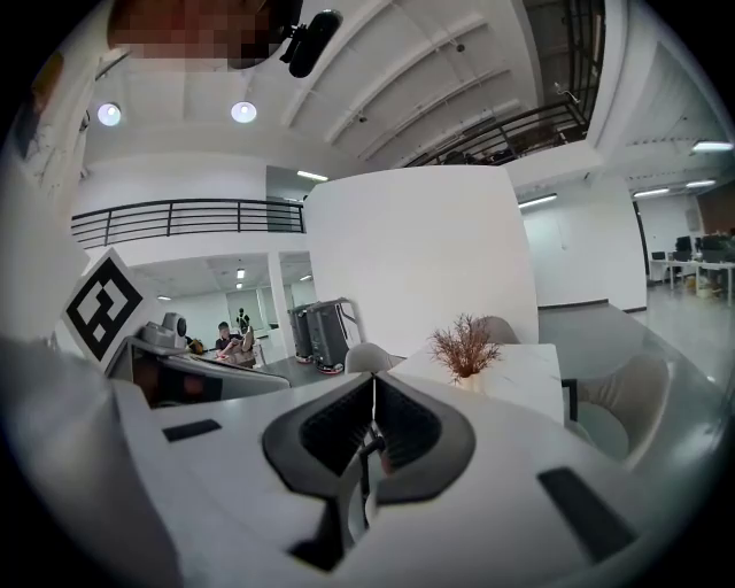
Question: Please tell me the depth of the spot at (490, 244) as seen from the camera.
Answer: From the viewpoint of this photo, the spot at (490, 244) is 138 cm away.

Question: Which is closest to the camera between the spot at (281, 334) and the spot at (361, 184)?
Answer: Between the spot at (281, 334) and the spot at (361, 184), the one that comes first in depth is the spot at (361, 184).

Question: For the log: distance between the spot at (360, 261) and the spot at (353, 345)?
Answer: The actual distance between the spot at (360, 261) and the spot at (353, 345) is close to 133 cm.

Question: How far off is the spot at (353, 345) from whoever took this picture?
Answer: From the viewpoint of this photo, the spot at (353, 345) is 263 cm away.

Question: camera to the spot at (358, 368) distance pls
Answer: Judging by eye, the spot at (358, 368) is 103 cm from the camera.

